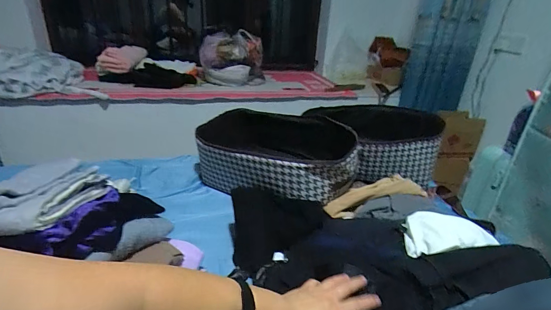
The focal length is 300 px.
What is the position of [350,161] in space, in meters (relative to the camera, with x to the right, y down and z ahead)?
(0.185, 0.016, 0.749)

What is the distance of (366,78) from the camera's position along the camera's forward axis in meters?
2.307

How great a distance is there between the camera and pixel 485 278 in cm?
48.2

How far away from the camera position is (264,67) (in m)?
2.817

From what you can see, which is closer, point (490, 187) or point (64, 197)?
point (64, 197)

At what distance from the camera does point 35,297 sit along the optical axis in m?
0.194

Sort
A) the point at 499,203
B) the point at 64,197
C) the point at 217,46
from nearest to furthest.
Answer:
the point at 64,197 → the point at 499,203 → the point at 217,46

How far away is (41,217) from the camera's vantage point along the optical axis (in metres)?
0.412

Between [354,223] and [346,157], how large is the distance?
157 mm

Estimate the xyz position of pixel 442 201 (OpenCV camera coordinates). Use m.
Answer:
(0.513, 0.144, 0.939)

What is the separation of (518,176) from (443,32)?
857 mm

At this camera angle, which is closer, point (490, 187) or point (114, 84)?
point (490, 187)

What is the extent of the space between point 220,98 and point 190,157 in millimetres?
772

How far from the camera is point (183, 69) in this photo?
2.180 metres

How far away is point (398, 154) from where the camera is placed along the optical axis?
93.1 centimetres

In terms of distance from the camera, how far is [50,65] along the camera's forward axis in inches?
68.07

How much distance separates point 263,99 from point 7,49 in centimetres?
141.8

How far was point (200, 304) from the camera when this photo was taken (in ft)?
0.977

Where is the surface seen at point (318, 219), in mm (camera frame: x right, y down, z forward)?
(103, 155, 731)

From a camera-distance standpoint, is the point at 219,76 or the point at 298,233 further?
the point at 219,76

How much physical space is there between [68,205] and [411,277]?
56.6cm

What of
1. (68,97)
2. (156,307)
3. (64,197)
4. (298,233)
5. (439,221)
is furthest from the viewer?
(68,97)

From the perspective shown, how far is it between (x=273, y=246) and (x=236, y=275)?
366mm
